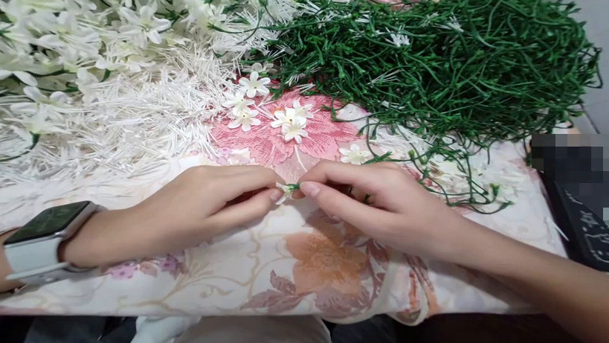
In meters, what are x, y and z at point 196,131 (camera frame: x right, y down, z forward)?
(-0.098, -0.048, 0.194)

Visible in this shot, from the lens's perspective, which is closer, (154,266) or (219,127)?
(154,266)

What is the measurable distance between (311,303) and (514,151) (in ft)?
0.978

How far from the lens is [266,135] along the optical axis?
8.64 inches

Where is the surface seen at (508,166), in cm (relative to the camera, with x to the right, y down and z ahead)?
(20.8, -1.2, 29.4)

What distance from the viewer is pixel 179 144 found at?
0.616 feet

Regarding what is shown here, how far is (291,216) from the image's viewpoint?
207 mm

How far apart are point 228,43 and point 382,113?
6.95 inches

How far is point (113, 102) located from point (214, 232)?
5.81 inches

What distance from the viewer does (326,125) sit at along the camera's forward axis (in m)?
0.244

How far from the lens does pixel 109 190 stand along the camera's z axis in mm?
167

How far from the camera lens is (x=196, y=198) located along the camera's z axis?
132 millimetres

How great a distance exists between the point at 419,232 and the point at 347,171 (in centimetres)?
5.7

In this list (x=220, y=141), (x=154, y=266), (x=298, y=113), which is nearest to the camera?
(x=154, y=266)

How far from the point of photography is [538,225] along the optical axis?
0.286m

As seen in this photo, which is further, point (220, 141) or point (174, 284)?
point (220, 141)

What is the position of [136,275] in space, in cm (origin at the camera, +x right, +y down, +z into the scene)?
(-12.2, 9.9, 16.1)

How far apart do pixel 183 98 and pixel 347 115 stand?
0.548 feet

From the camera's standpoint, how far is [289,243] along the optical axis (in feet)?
0.660

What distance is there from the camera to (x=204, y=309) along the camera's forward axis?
173 millimetres

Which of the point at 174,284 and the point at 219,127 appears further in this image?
the point at 219,127

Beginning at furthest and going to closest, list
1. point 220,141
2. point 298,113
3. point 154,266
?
point 298,113, point 220,141, point 154,266

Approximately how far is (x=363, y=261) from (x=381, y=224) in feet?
0.281
